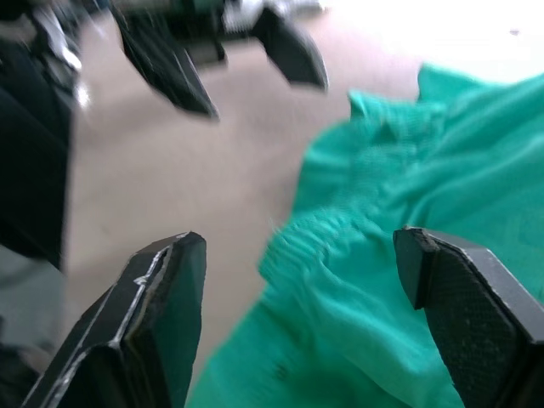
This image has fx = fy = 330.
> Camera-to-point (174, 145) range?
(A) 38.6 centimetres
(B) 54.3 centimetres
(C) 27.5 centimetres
(C) 27.5 centimetres
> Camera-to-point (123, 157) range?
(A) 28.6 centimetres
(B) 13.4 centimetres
(A) 28.6 centimetres
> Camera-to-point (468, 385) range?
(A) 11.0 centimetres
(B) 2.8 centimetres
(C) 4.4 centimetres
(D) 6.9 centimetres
(D) 6.9 centimetres
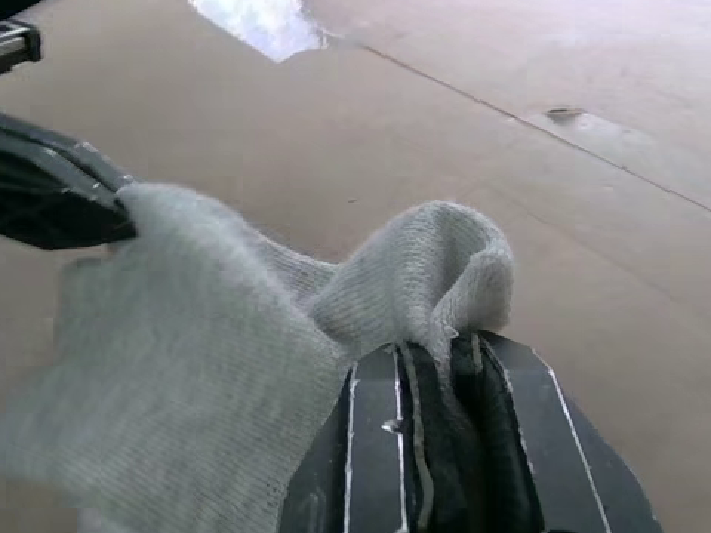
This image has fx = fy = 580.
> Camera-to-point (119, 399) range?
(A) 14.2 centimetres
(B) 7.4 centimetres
(A) 14.2 centimetres
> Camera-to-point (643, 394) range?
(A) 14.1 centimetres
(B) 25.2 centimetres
(A) 14.1 centimetres
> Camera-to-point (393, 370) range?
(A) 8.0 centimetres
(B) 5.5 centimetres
(A) 8.0 centimetres
